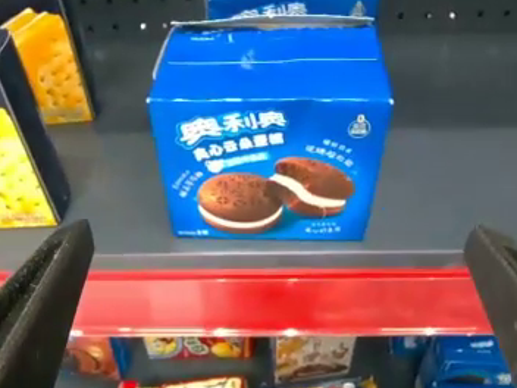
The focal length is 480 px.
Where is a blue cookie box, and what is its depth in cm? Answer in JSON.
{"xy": [268, 96], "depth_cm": 22.4}
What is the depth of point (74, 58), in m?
0.347
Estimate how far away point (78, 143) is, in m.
0.361
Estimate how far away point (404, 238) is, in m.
0.280
